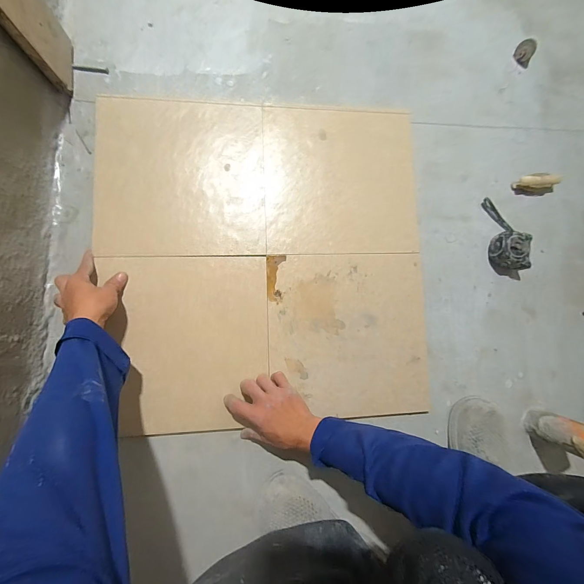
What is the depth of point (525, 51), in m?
0.600
